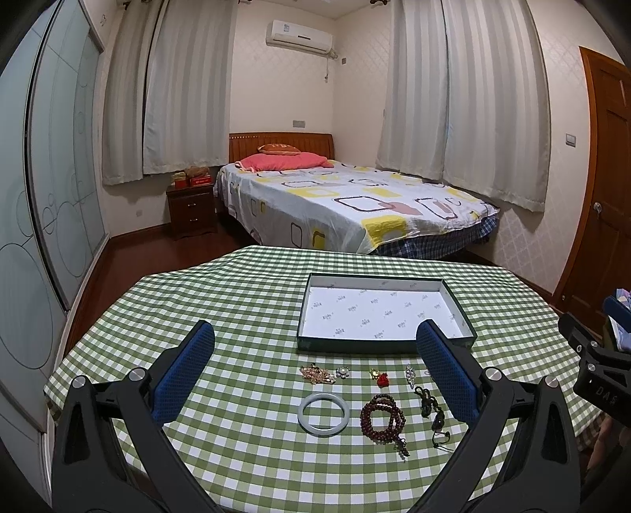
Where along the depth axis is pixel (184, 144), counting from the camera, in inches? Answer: About 78 inches.
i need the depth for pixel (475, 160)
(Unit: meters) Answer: About 1.49 meters.
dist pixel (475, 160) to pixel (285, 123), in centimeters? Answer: About 214 centimeters.
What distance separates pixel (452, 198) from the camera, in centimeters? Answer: About 144 centimeters.
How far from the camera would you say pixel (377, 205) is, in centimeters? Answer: About 103 centimeters.
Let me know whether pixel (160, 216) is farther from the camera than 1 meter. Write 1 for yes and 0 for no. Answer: 1
